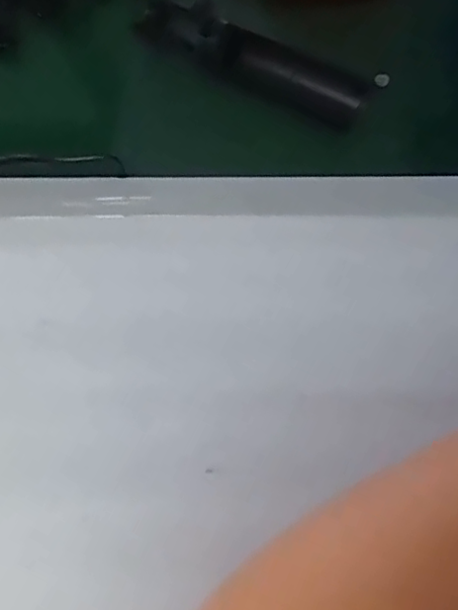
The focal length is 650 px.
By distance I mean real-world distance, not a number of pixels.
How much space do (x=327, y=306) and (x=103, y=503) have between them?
5.85 inches

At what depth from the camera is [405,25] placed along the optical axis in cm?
45.4

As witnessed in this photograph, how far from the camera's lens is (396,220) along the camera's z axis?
363 mm

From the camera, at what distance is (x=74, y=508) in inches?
12.26

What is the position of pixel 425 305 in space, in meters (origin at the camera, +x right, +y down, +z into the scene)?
(0.104, 0.000, 0.342)

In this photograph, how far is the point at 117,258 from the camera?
1.160 ft

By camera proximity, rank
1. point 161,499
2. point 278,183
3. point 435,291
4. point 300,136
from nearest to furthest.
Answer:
point 161,499, point 435,291, point 278,183, point 300,136

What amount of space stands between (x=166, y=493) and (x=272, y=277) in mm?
124

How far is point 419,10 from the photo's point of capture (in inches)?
17.38

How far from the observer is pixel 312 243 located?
359mm

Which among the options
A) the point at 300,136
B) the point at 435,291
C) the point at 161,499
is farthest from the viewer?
the point at 300,136

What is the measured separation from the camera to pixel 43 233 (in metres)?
0.363

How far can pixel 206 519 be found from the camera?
31.1 cm

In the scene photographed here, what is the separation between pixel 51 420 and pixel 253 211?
0.517 feet

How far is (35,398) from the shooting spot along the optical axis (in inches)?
13.04

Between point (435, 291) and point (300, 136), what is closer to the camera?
point (435, 291)

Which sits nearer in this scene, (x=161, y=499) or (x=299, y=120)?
(x=161, y=499)

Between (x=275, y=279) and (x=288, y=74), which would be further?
(x=288, y=74)

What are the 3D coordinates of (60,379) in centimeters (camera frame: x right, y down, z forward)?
(-8.6, 3.8, 33.3)

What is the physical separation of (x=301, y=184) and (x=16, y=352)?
18.6cm

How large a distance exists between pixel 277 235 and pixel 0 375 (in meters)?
0.165

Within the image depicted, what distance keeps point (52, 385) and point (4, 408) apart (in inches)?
1.04

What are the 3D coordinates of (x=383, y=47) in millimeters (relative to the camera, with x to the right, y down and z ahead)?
(113, -188, 463)
